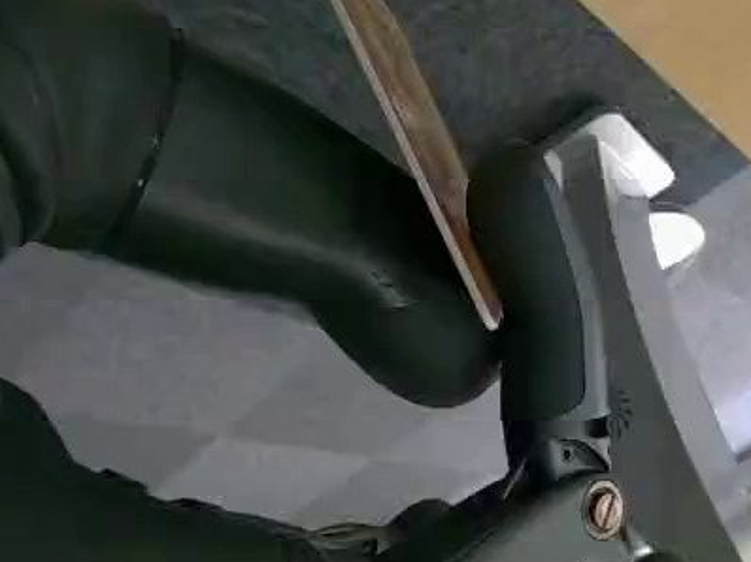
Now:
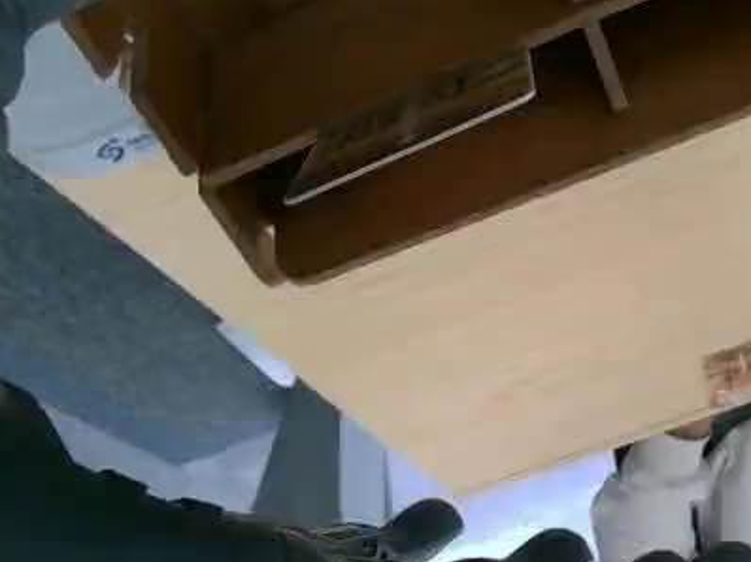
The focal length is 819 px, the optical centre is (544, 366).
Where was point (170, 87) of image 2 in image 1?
out of view
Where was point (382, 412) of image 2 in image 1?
out of view
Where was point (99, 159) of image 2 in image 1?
out of view
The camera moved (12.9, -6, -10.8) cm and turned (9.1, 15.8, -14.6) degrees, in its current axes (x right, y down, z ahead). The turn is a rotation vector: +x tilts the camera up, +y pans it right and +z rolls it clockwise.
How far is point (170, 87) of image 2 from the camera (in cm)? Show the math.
Match in image 1: out of view, so can't triangulate
Estimated depth ≈ 19.9 cm
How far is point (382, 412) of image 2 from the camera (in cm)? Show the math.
Match in image 1: out of view, so can't triangulate
Estimated depth ≈ 54.6 cm
